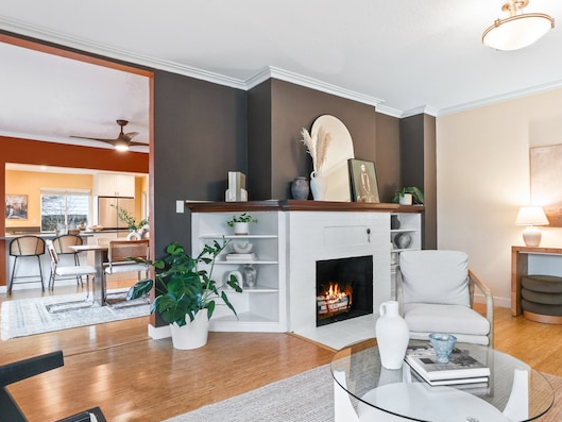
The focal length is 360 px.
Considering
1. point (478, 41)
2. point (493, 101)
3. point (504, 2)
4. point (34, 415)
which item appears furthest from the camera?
point (493, 101)

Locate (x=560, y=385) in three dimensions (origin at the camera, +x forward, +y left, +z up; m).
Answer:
(2.33, -1.89, -1.18)

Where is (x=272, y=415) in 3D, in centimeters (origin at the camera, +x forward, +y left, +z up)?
(205, 5, -118)

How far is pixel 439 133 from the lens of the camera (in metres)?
5.27

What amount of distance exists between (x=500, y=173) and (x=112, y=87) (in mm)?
4896

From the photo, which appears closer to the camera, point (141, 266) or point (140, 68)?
point (140, 68)

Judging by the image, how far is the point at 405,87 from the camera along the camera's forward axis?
4.32m

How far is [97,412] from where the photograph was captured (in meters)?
1.40

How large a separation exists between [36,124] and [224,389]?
211 inches

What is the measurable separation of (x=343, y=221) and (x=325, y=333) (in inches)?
47.7

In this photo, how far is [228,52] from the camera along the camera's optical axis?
11.1ft

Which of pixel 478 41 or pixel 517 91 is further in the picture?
pixel 517 91

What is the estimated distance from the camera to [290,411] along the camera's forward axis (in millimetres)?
2083

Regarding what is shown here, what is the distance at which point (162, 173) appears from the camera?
3.60 meters

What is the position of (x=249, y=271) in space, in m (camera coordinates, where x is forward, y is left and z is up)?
(3.87, 0.34, -0.65)

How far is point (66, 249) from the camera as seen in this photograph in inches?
231

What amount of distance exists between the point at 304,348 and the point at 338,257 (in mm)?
1127

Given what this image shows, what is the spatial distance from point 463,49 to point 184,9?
97.2 inches

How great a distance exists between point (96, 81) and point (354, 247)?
3.43m

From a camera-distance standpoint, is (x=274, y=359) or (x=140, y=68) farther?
(x=140, y=68)

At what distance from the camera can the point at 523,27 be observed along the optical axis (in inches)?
97.6

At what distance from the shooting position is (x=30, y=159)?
6.23 meters

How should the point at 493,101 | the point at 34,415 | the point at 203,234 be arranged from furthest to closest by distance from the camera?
the point at 493,101 → the point at 203,234 → the point at 34,415
